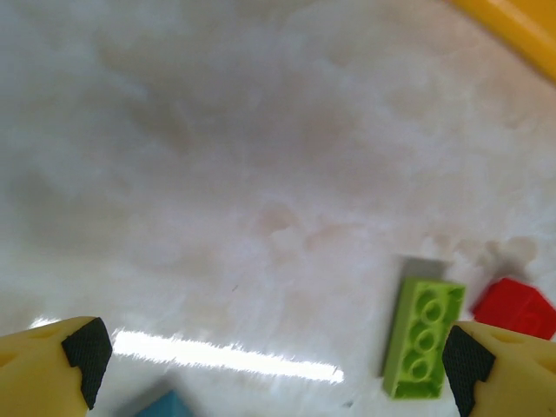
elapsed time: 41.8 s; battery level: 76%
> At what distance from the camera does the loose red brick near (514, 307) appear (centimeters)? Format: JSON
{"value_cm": 18}
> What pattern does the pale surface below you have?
Mottled, marble-like blotches
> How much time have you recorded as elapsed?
41.8 s
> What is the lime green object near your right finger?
A toy building brick
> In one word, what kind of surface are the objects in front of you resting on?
Tabletop
